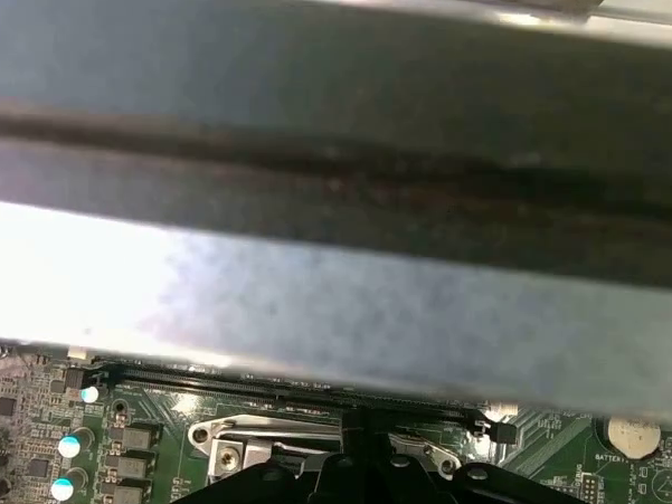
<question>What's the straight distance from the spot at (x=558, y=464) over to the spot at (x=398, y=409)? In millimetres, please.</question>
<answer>Around 67 millimetres.</answer>
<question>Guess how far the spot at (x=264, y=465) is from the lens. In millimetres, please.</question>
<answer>Somewhere near 104 millimetres.</answer>
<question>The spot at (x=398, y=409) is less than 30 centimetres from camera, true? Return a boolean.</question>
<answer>True</answer>
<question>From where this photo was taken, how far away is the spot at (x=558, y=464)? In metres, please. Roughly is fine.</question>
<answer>About 0.17 metres.</answer>
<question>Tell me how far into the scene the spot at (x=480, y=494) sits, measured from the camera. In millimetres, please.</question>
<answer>Its depth is about 100 millimetres.</answer>
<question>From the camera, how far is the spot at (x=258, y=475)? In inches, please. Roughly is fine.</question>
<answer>I'd say 4 inches.</answer>
